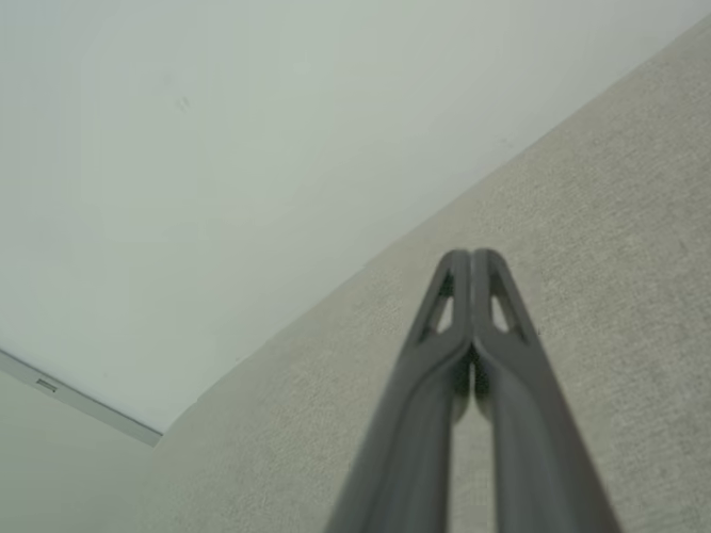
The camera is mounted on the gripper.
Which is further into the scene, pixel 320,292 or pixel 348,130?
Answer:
pixel 320,292
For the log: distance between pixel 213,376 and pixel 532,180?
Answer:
85.1 cm
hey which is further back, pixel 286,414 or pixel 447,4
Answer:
pixel 447,4
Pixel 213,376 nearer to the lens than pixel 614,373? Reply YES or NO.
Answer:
NO
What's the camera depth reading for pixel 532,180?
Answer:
37.4 cm
